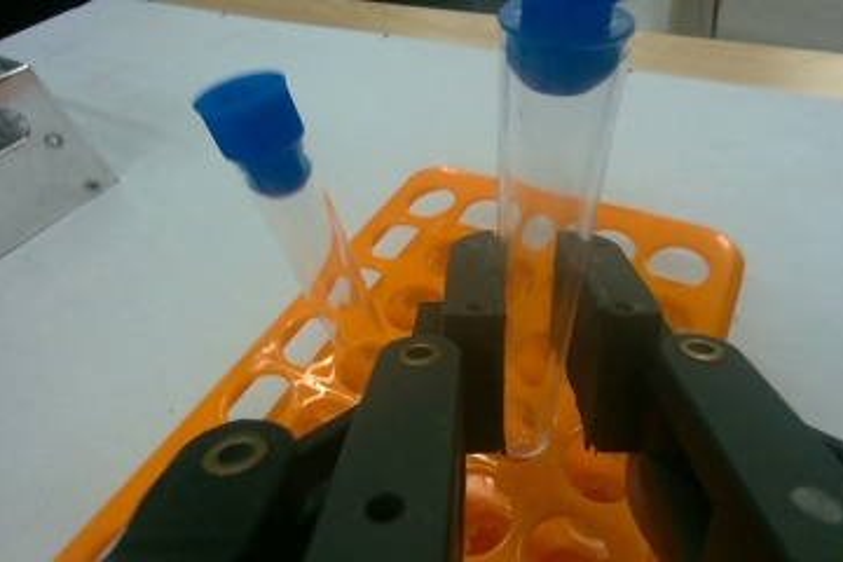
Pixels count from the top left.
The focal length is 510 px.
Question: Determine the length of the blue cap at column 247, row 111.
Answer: 2.3cm.

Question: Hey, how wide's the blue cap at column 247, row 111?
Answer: 1.5cm.

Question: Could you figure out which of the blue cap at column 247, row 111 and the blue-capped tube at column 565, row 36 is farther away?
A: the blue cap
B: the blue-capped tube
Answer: A: the blue cap

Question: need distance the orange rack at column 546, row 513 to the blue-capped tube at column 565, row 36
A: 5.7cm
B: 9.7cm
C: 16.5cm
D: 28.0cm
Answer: B: 9.7cm

